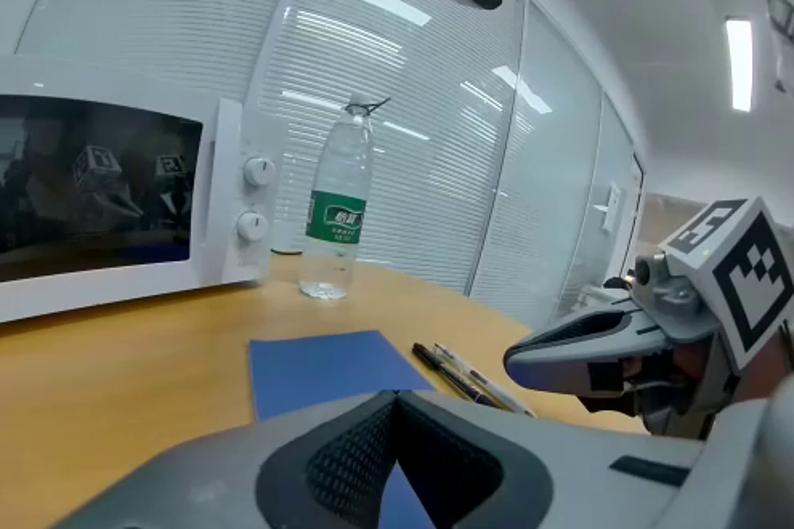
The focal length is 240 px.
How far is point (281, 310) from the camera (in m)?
0.306
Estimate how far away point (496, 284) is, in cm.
128.0
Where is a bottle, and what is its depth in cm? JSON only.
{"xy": [340, 193], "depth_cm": 33.4}
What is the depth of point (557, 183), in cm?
127.0
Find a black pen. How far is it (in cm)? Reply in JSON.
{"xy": [422, 351], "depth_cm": 26.1}
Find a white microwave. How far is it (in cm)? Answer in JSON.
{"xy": [183, 175], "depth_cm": 21.2}
